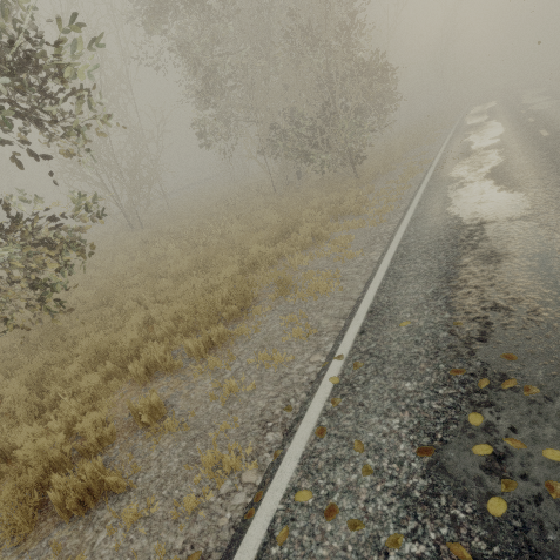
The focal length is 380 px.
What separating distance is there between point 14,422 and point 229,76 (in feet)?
54.5

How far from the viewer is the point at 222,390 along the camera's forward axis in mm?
5165

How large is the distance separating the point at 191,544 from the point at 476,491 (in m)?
2.31

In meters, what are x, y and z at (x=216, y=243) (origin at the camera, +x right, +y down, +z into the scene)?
(-2.34, -1.29, 13.44)

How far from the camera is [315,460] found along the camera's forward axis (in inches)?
137

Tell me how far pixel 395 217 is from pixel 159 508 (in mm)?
9295

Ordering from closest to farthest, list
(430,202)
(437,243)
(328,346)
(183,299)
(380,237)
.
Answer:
(328,346), (437,243), (183,299), (380,237), (430,202)

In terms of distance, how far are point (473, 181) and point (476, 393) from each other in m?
9.27

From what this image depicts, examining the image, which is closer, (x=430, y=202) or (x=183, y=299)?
(x=183, y=299)

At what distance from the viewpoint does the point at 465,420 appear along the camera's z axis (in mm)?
3437

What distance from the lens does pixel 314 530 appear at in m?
2.85

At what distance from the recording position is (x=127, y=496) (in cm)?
380

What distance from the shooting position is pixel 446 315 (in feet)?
16.8

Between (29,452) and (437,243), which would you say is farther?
(437,243)

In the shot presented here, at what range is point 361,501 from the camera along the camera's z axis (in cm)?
296

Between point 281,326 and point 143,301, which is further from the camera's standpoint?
point 143,301

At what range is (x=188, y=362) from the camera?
6.16 meters

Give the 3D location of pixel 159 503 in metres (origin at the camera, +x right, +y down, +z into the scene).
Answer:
(-1.22, 2.24, 3.62)

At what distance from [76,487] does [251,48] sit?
19272 millimetres

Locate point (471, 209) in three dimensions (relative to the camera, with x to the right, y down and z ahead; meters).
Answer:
(4.28, -1.58, 8.96)

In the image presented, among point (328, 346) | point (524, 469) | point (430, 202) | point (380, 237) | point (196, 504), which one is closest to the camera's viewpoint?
point (524, 469)

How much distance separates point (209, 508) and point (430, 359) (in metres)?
2.81

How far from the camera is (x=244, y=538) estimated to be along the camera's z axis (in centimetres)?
295
